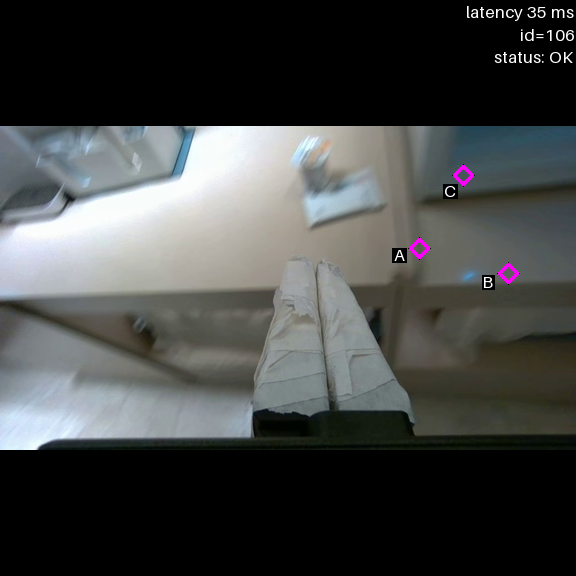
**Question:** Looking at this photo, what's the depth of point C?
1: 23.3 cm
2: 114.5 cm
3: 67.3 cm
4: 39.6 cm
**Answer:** 4

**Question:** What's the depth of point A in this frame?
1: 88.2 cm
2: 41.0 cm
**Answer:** 2

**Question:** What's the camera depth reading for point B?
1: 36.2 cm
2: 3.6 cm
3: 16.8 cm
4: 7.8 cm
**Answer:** 1

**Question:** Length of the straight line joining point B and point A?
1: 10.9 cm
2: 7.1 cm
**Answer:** 1

